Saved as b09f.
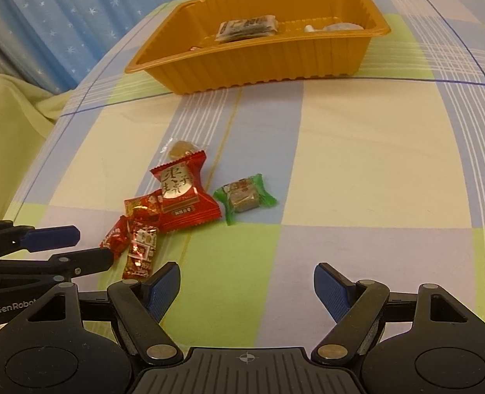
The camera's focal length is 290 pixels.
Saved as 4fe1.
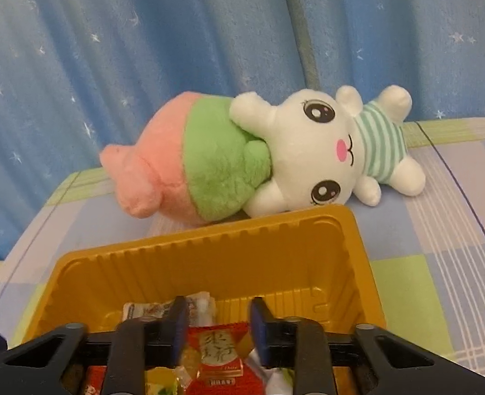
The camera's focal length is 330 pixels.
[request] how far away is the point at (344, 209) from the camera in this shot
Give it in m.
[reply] 0.244
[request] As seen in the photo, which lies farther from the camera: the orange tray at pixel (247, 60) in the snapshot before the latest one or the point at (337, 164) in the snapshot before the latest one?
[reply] orange tray at pixel (247, 60) in the snapshot before the latest one
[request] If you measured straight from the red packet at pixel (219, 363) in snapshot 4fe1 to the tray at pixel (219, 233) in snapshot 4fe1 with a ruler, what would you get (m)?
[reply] 0.100
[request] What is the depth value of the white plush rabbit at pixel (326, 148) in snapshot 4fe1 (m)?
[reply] 0.291
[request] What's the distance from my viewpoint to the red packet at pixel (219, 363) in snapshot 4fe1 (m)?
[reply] 0.205
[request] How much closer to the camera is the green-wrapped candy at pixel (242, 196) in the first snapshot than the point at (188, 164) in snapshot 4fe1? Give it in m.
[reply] 0.080
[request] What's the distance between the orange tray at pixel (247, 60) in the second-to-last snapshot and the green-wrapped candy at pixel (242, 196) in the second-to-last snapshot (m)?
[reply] 0.144
